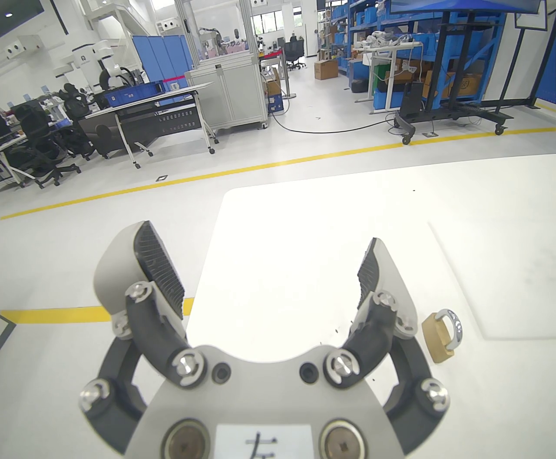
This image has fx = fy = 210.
**Can you measure the padlock at (439,340) to the spot at (186,153)? (in metres)**
3.25 m

**what is distance between the spot at (291,85) and the spot at (54,348)
(in metres)**
6.61 m

**Estimate the distance between the camera and the padlock at (439,340). (in metres)**
0.21 m

**Farther one, the spot at (291,85) or the spot at (200,18)?**
the spot at (291,85)

**I want to know how far the spot at (347,9) is from the camera. (in metres)**
4.70 m

**Tell which is farther away: the spot at (186,153) or the spot at (352,166).**
the spot at (186,153)

**If I'm looking through this camera, how far away is the spot at (205,194)? (in metres)**
2.03 m

**How far away from the viewer does the spot at (54,348) sit? (in metres)**
1.08 m

